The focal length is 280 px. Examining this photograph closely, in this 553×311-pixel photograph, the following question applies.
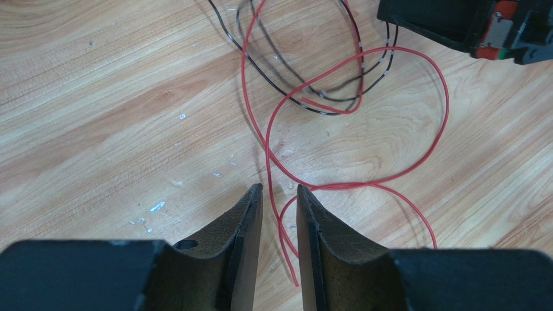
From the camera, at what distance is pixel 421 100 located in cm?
19.7

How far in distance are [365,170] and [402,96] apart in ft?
0.197

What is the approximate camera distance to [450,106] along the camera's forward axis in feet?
0.662

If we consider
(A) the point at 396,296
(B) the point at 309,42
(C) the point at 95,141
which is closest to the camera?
(A) the point at 396,296

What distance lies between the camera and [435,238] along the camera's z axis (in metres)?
0.191

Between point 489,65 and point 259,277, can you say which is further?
point 489,65

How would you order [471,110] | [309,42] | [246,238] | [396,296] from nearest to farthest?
[396,296] < [246,238] < [309,42] < [471,110]

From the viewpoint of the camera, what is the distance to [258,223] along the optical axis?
0.114m

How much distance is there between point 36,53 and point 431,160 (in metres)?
0.251

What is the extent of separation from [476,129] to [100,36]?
25.7 centimetres

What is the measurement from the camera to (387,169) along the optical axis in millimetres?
188

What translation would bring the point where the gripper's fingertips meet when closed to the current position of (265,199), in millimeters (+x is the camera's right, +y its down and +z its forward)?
(-8, 6, 22)

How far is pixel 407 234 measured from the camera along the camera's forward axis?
0.187 m

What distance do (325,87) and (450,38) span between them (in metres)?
0.073

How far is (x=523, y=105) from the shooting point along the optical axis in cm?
21.4

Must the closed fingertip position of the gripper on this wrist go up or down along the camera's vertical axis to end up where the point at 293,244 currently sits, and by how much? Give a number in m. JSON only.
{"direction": "down", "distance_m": 0.034}

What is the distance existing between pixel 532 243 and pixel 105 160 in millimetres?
296

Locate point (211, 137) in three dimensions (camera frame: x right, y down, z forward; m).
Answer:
(-0.041, -0.013, 0.168)

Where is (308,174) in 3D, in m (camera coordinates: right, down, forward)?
(0.018, 0.010, 0.177)

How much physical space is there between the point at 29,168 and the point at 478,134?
286mm

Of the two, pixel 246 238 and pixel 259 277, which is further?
pixel 259 277

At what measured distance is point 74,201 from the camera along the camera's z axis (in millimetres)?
151

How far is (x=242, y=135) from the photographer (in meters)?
0.171

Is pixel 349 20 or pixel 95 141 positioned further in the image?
pixel 349 20

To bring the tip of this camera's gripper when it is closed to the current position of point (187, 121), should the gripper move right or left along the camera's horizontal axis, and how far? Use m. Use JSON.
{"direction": "left", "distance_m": 0.054}

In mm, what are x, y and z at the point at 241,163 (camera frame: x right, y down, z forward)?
(-23, 3, 170)

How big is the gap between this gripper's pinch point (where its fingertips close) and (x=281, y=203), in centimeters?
2.5
